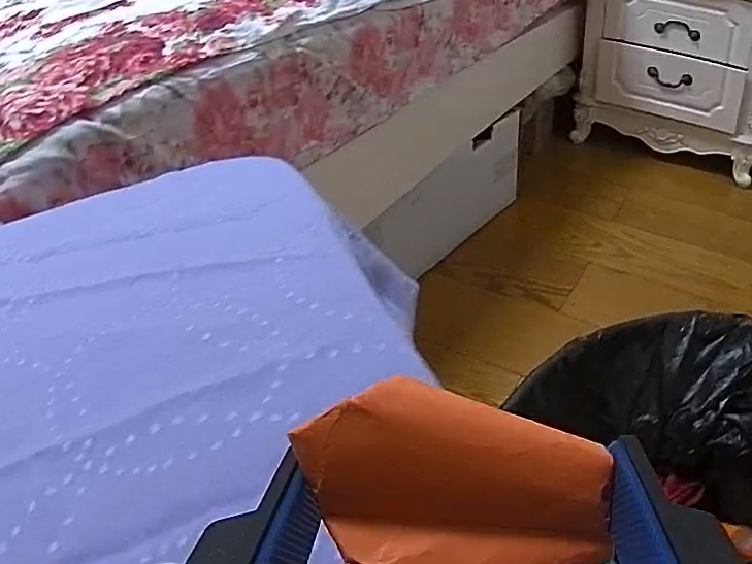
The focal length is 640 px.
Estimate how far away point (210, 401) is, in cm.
21.5
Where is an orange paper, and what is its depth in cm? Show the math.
Pixel: (431, 486)
Edge pixels: (312, 490), (610, 462)
Size in pixels = sqrt((610 - 312)^2 + (490 - 462)^2) = 299 px
Real size: about 5.4 cm
Depth = focal length * real size / size in pixels = 640 * 5.4 / 299 = 11.6 cm
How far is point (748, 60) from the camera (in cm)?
143.4
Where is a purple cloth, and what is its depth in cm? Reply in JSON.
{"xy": [25, 417], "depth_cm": 20.5}
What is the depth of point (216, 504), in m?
0.182
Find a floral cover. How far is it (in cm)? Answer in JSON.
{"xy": [236, 30], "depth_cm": 67.8}
